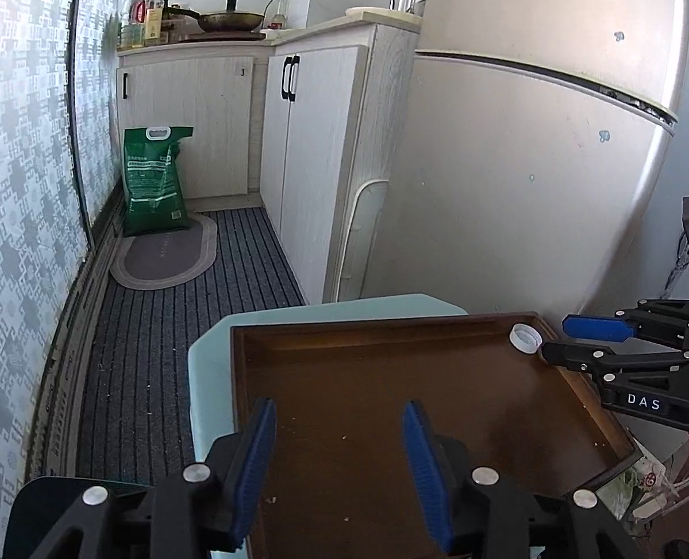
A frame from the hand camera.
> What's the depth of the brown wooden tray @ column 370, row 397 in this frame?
21.8 centimetres
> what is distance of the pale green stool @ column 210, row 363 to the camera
23.6 centimetres
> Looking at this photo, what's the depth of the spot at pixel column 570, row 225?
27.5 centimetres
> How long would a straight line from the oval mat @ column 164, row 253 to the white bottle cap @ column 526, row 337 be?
114.5 centimetres
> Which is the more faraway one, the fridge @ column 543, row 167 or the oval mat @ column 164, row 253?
the oval mat
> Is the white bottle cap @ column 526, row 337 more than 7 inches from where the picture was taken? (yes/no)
yes
